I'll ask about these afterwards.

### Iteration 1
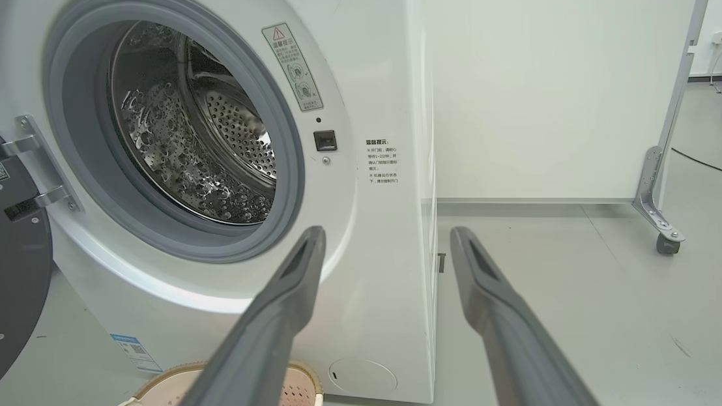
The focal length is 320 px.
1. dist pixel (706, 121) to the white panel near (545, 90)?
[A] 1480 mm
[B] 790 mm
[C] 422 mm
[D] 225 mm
[A]
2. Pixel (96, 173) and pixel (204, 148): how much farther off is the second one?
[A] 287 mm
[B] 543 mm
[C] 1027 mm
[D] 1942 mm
[A]
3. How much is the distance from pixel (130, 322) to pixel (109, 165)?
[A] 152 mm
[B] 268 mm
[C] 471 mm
[B]

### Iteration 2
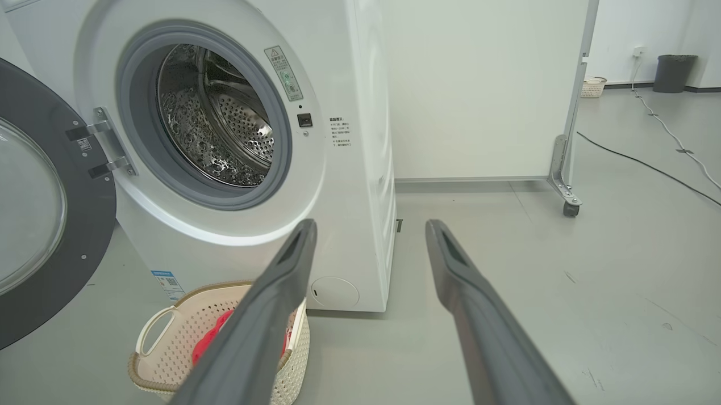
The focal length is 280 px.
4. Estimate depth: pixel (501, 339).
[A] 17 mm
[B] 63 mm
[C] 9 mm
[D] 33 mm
[B]

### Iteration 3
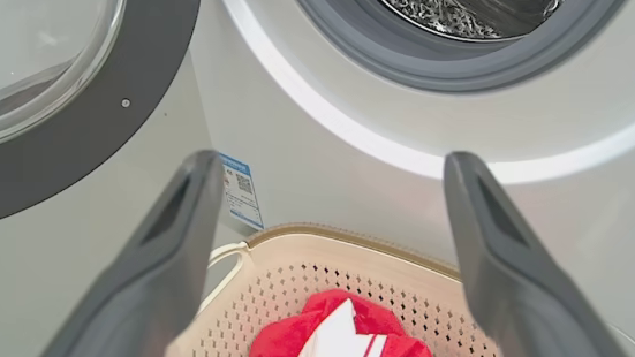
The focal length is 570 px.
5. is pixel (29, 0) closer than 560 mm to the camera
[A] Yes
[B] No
[A]
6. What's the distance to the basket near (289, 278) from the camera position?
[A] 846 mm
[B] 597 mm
[B]
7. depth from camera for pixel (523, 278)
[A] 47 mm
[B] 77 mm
[B]
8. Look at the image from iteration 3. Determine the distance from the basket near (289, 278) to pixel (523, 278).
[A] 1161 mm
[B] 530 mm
[B]
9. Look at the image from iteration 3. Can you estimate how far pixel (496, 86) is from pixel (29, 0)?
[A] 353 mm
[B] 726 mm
[A]
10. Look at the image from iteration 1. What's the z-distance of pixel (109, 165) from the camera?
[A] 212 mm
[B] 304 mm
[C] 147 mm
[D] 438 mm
[D]
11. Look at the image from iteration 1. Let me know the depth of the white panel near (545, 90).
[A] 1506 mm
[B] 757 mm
[B]
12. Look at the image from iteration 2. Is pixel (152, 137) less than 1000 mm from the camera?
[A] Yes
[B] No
[A]
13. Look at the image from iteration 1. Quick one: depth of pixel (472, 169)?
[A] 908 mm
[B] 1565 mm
[A]
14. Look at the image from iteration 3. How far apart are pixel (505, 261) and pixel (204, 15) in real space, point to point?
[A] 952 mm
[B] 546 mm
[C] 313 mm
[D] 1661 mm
[B]
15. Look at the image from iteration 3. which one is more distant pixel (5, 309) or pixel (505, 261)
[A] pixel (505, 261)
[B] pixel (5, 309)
[B]
